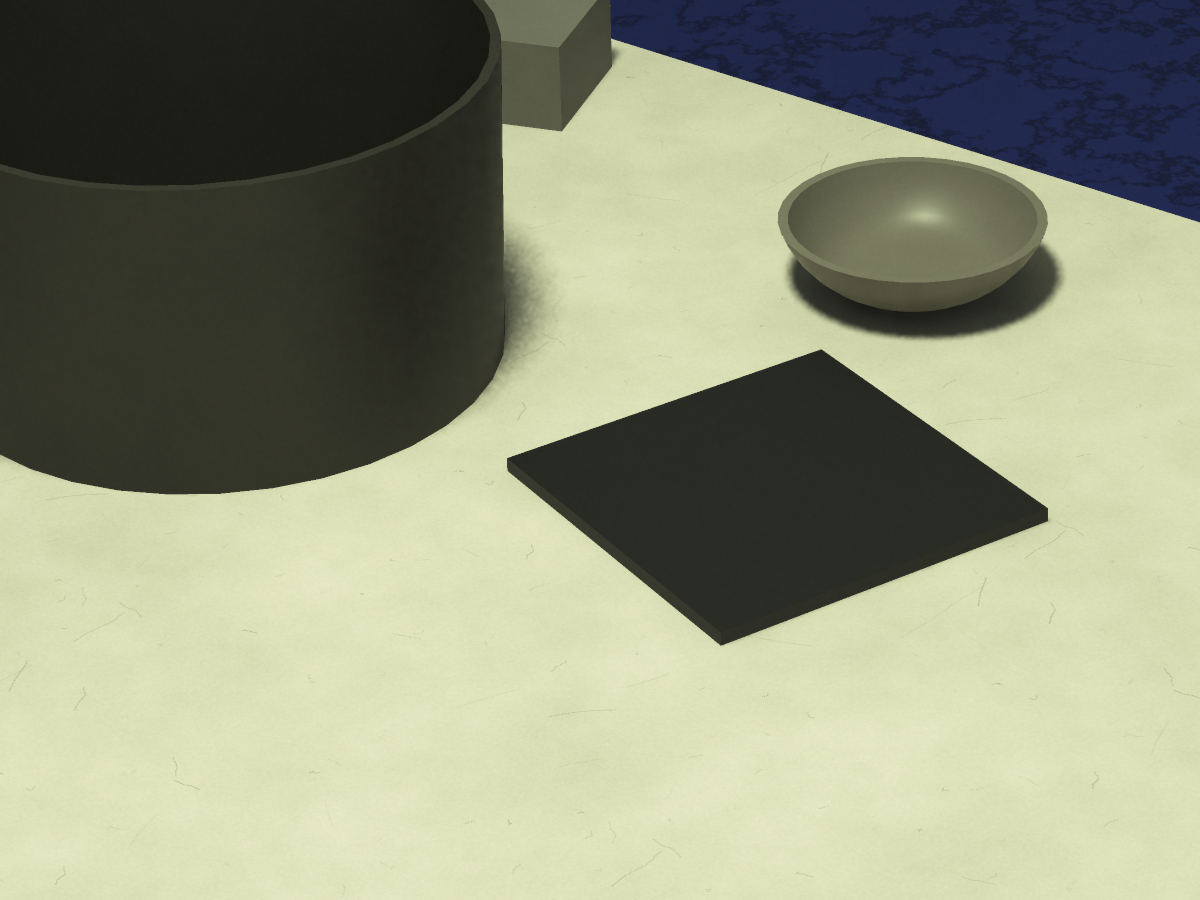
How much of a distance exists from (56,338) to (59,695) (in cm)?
11.3

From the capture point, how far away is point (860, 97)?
3253 mm

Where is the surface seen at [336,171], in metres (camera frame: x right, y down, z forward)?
(-0.070, -0.074, 1.081)

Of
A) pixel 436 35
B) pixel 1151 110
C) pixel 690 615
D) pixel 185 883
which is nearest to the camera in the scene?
pixel 185 883

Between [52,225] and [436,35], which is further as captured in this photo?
[436,35]

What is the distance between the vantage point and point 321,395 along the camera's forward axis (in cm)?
111.4

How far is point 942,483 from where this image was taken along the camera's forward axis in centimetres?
110.8

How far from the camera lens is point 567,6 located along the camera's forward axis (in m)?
1.318

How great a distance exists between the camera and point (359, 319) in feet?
3.635

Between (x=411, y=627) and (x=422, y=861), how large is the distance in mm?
102

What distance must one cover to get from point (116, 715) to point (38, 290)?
0.433 ft

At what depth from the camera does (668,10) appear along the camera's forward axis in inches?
133.98

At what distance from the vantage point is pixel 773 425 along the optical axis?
3.731 ft

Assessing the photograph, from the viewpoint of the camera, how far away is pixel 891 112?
127.10 inches

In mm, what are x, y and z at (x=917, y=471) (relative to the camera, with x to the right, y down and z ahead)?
(87, 6, 1114)

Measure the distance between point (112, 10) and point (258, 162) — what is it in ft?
0.221

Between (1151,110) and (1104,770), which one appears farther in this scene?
(1151,110)
